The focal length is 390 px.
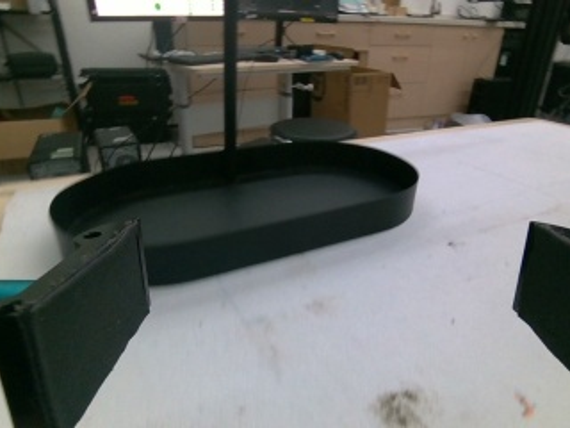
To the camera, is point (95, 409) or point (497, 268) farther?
point (497, 268)

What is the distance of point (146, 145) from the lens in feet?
8.575

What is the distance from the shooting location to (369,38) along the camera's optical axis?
8.529 ft

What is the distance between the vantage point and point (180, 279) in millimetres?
240

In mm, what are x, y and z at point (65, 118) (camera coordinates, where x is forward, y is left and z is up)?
(2213, 1252, 543)

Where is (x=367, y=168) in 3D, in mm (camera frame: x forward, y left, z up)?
(410, -88, 48)

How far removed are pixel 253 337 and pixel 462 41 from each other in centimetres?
337.6

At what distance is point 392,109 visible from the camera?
2946 mm

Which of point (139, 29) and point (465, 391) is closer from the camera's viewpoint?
point (465, 391)

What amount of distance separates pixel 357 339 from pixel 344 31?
103.96 inches

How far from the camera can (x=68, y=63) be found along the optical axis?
96.46 inches

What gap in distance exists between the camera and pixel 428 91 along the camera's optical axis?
3006 mm

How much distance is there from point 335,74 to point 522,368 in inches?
94.82

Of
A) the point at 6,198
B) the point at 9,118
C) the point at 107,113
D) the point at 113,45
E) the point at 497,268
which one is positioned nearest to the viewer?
the point at 497,268

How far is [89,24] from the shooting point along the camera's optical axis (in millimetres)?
2586

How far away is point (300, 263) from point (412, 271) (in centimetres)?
7.5

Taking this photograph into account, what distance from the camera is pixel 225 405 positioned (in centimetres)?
16.6
